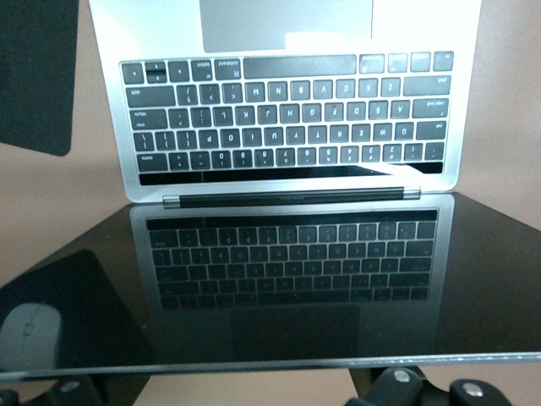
At which pixel can you see any keys, and how far away, in cm? -> column 287, row 136, 28.3 cm
Check which of the surface at column 73, row 154 and the surface at column 493, row 284 is farther from the camera. Use a full sentence. -> Seen from the camera, of the surface at column 73, row 154 and the surface at column 493, row 284 the further one is the surface at column 73, row 154.
Estimate the distance from the camera to the surface at column 479, row 186. (Unit: cm) Use a full sentence. -> Measured from the camera, the surface at column 479, row 186 is 30.3 cm away.
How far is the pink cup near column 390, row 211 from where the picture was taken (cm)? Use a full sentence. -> This image doesn't seem to have a pink cup in it.
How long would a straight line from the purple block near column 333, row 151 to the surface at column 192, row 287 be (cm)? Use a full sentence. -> No purple block in view, so I can't say.
